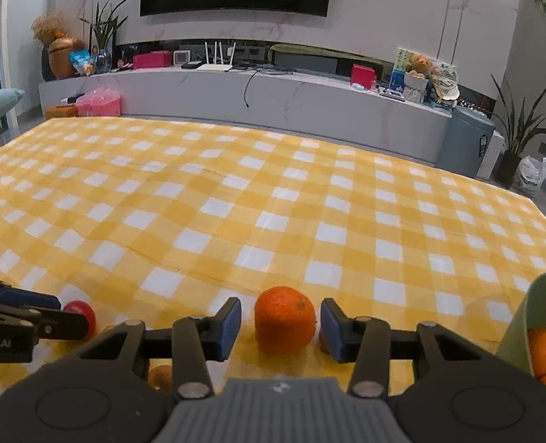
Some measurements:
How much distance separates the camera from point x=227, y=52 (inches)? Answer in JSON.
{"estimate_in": 64.7}
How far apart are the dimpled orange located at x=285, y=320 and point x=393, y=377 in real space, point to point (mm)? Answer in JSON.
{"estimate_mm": 92}
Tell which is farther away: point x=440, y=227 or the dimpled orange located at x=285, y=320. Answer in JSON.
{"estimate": "point x=440, y=227"}
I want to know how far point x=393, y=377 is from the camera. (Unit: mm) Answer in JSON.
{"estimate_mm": 176}
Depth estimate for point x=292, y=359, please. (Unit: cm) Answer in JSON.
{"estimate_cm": 18.7}
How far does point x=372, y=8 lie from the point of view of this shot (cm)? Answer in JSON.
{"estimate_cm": 133.8}
